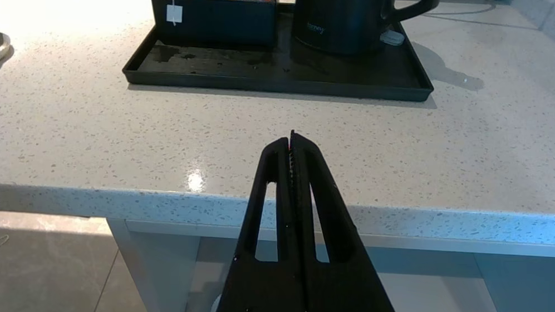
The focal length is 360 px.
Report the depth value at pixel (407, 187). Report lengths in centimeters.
31
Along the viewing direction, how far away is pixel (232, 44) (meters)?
0.48
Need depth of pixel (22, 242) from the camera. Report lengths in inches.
51
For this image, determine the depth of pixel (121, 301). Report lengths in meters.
1.17
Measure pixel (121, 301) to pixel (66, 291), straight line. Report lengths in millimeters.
198
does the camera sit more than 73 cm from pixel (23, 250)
yes
